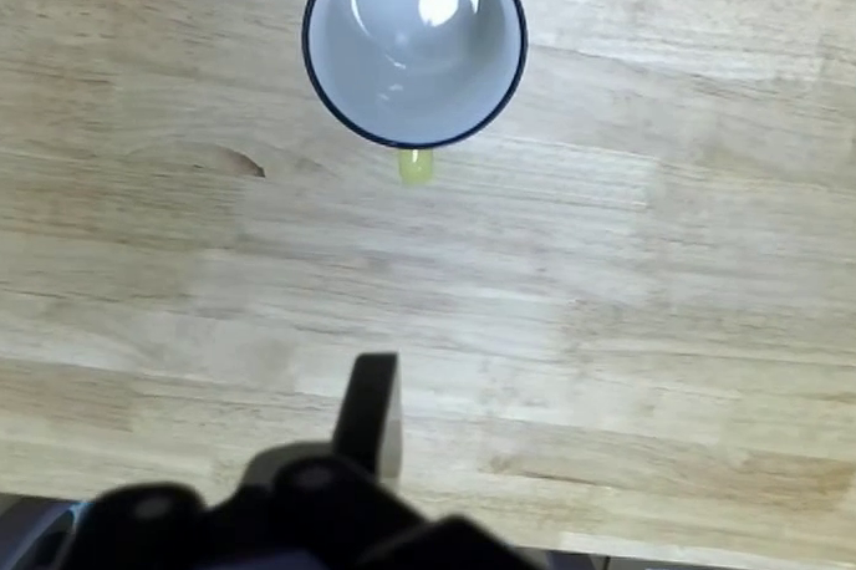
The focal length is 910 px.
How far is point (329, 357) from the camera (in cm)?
58.6
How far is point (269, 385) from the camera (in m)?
0.596
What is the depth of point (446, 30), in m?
0.465
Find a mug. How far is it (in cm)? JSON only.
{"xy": [413, 37], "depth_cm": 46.7}
